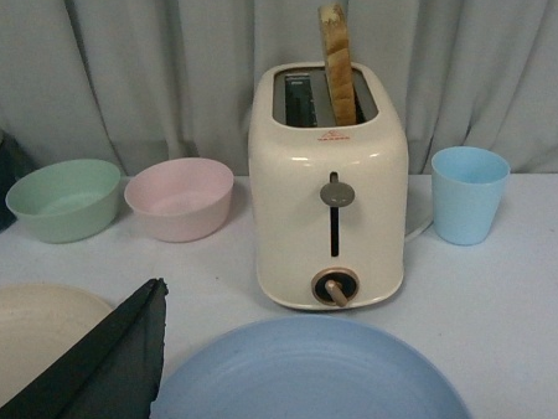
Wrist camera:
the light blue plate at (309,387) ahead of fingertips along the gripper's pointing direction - 15.8 cm
